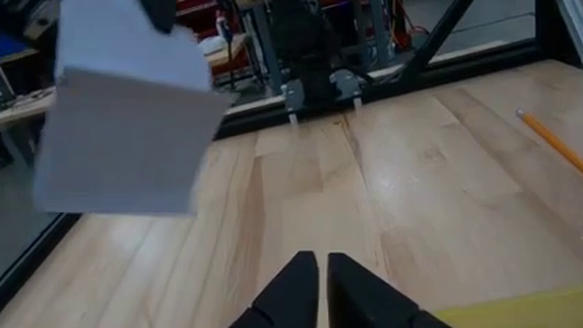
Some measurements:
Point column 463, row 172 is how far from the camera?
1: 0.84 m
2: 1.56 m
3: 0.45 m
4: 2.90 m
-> 3
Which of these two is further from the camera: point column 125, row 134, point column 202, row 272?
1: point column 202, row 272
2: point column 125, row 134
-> 1
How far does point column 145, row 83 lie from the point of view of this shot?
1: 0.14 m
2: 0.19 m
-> 2
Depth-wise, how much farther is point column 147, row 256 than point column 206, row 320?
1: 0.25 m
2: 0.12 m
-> 2
